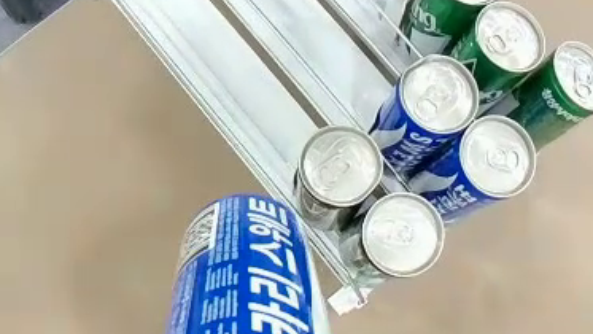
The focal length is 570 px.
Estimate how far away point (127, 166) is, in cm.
48.0
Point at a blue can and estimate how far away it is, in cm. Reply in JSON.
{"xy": [433, 102], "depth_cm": 33.8}
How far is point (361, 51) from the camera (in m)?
0.486
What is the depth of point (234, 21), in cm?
49.7
